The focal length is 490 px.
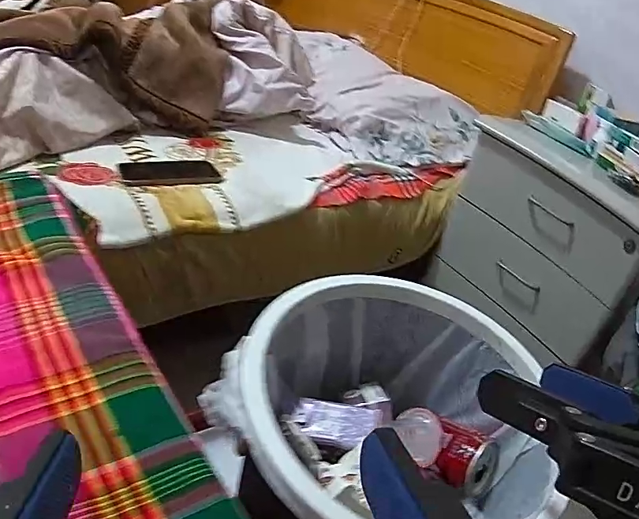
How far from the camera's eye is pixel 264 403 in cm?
25.8

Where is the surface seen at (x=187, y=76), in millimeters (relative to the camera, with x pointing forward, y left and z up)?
(893, 246, 367)

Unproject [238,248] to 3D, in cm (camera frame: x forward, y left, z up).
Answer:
(70.1, 11.7, 1.7)

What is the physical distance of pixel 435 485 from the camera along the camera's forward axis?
0.301 feet

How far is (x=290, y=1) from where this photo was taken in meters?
1.724

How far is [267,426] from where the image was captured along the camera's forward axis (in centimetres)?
24.5

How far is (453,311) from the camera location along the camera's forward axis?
1.300 ft

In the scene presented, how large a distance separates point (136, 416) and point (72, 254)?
156 millimetres

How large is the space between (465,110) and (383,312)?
827 millimetres

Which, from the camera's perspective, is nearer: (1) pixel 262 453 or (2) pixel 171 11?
(1) pixel 262 453

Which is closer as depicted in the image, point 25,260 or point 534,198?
point 25,260

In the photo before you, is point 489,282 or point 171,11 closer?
point 489,282

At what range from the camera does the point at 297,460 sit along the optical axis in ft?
0.763

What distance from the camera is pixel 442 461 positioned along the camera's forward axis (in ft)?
1.128

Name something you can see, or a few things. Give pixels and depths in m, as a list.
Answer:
- plaid cloth [37,397]: 0.220 m
- bed [266,232]: 0.722 m
- dark phone [171,173]: 0.728 m

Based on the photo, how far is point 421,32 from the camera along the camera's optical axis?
131.7 centimetres

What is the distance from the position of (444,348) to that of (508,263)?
20.97 inches

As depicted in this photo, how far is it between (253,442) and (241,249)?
1.597ft
